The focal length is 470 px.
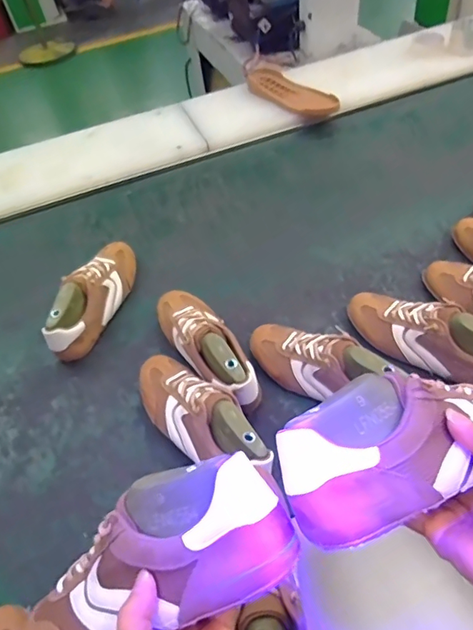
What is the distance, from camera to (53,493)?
26.39 inches

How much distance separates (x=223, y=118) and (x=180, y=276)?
1.827 feet

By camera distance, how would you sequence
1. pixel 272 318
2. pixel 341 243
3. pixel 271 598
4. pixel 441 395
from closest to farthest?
pixel 441 395 < pixel 271 598 < pixel 272 318 < pixel 341 243

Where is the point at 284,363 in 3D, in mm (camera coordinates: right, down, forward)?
(74, 75, 732)

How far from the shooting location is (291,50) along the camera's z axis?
1.439 m

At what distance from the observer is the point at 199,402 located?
2.067ft

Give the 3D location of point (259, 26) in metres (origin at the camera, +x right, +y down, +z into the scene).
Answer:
(0.069, -0.889, 1.458)

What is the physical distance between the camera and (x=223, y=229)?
98.3 centimetres

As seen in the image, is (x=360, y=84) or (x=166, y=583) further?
(x=360, y=84)

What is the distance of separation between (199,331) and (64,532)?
0.334 metres

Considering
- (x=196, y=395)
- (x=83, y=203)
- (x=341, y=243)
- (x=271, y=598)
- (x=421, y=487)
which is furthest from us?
(x=83, y=203)

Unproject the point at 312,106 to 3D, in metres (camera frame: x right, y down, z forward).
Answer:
(0.190, -0.523, 1.182)

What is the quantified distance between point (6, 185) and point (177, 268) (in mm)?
545

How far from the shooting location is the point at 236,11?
1.497 m

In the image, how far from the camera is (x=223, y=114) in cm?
124.7

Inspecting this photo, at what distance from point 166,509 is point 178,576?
4.4 centimetres

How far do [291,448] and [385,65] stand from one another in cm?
125.2

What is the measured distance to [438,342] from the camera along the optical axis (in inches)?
27.41

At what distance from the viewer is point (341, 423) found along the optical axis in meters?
0.332

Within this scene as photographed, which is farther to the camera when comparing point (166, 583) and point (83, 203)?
point (83, 203)

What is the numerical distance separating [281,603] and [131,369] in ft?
1.505

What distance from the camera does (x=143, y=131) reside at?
1.197 metres

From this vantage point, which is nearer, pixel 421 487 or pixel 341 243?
pixel 421 487
